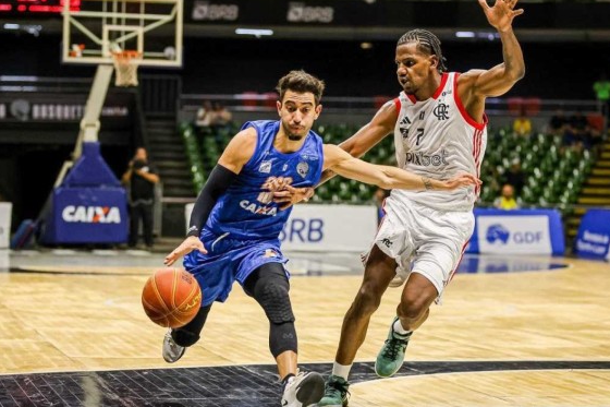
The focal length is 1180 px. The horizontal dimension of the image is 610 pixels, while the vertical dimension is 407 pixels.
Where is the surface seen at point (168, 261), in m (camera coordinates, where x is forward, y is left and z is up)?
(6.36, 0.74, -0.31)

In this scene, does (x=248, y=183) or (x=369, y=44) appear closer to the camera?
(x=248, y=183)

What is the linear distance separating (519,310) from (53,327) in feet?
18.1

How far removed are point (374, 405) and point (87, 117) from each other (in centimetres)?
1849

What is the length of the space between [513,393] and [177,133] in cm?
2572

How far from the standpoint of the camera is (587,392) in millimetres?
7885

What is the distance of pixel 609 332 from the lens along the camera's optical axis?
1169 cm

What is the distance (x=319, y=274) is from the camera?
1894cm

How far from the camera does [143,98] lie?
3365 cm

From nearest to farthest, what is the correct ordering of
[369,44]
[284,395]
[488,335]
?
1. [284,395]
2. [488,335]
3. [369,44]

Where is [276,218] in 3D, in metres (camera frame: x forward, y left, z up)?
(6.96, 0.17, -0.09)

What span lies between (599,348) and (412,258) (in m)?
3.73

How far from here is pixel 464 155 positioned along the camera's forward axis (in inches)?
288

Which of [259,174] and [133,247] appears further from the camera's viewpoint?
[133,247]

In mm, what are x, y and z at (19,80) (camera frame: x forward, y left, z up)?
(30842, 7481, 3221)

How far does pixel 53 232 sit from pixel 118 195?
1.51 metres

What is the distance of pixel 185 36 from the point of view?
122 feet

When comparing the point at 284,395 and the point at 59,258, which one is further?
the point at 59,258

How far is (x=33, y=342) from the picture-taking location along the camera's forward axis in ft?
32.6

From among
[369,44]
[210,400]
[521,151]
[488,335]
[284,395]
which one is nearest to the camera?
[284,395]

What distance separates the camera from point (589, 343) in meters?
10.8

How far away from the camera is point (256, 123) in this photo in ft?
22.6

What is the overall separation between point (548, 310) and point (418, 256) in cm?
691
